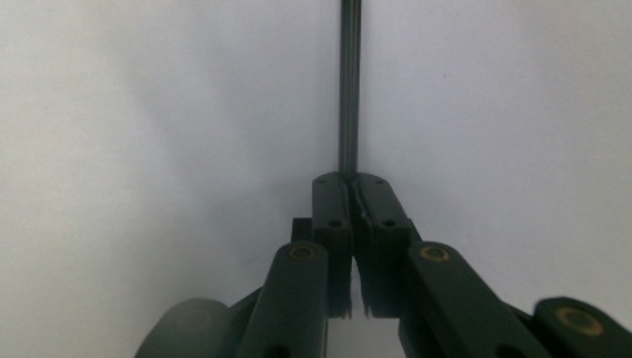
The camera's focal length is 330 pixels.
[request] If you stretched a string from the point at [433, 341] straight to the point at [77, 129], how long would it be (centimeters)?
[reply] 12 centimetres
[request] For this image, determine the depth of the point at [77, 129]. I need it in centimeters.
[reply] 11 centimetres
[request] Report the point-to-point distance between the point at [403, 40] and the point at [398, 80]. I need it in centimeters.
[reply] 1 centimetre
[request] Estimate the camera's range to the point at [403, 40]. I need it in centimeters.
[reply] 10 centimetres
[request] which one closer to camera, the point at [433, 341] or the point at [213, 292]?
[reply] the point at [433, 341]
[request] So is the point at [398, 80] further from the camera than 20 centimetres, would you say? Return a boolean.
[reply] false
